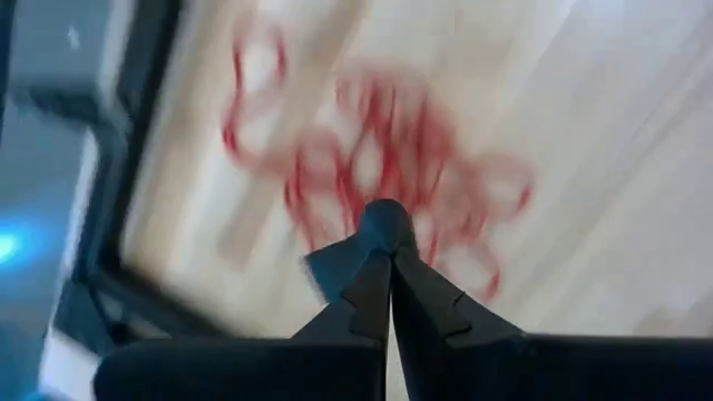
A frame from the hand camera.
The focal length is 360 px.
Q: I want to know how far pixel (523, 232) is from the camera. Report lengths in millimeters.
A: Approx. 194 millimetres.
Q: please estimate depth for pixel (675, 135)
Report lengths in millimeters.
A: Approx. 165 millimetres.
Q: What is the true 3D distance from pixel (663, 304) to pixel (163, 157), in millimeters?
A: Approx. 306 millimetres.
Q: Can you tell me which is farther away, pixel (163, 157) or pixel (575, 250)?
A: Pixel (163, 157).
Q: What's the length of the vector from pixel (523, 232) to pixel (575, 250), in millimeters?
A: Approx. 28 millimetres.
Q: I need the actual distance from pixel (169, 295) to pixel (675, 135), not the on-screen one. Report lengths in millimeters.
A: Approx. 325 millimetres.
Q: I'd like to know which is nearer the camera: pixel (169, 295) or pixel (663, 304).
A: Pixel (663, 304).
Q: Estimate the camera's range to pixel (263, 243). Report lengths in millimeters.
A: Approx. 238 millimetres.
